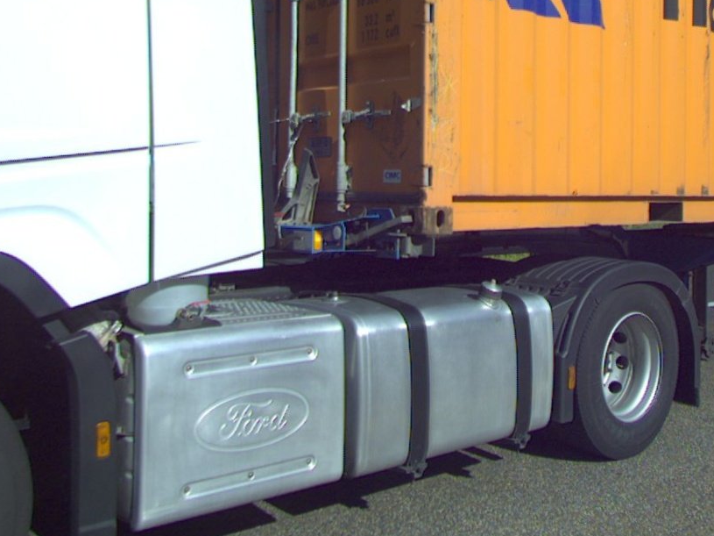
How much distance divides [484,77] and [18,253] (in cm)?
227

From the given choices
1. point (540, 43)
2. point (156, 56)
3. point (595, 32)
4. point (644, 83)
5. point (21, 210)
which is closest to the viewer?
point (21, 210)

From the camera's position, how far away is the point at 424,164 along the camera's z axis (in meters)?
3.98

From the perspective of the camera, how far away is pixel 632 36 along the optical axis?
185 inches

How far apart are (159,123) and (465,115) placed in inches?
59.4

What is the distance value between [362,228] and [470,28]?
1.04 meters

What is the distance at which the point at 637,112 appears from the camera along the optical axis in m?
4.73

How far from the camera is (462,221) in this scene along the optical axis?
3941 mm

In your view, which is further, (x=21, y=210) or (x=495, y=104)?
(x=495, y=104)

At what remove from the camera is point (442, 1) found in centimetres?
380

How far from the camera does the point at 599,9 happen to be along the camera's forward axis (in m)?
4.49

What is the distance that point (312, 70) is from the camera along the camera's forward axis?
4.65m

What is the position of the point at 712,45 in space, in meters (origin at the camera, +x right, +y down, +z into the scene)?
(2.20, -1.32, 5.21)

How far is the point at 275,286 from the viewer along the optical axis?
14.1ft

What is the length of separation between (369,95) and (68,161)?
180cm

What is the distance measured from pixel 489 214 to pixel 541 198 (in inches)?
16.3

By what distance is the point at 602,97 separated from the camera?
4.57 m

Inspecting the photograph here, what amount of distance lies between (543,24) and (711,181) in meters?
1.72

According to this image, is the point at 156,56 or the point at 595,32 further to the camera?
the point at 595,32

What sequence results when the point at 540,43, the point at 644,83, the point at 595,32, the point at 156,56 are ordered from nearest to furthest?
the point at 156,56, the point at 540,43, the point at 595,32, the point at 644,83

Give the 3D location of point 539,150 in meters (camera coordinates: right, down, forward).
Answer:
(0.91, -0.56, 4.26)

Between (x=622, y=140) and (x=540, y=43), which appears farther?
(x=622, y=140)

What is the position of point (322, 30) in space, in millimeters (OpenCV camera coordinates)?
(-179, -1207, 4504)
